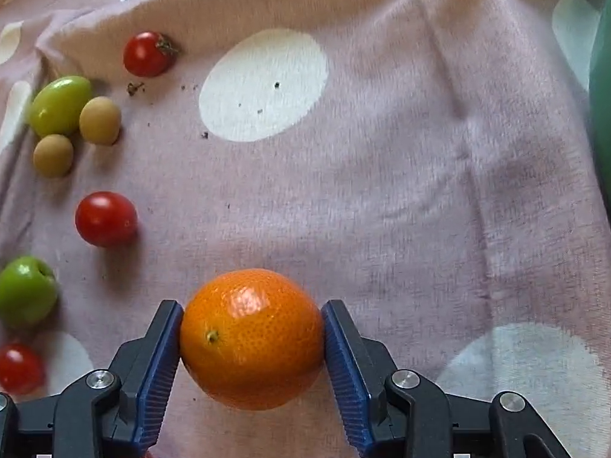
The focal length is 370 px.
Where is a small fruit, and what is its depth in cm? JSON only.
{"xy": [251, 334], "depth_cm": 9.4}
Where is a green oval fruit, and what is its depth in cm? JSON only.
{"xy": [56, 108], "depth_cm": 19.5}
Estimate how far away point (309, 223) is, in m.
0.140
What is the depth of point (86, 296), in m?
0.169
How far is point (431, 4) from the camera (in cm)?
12.8
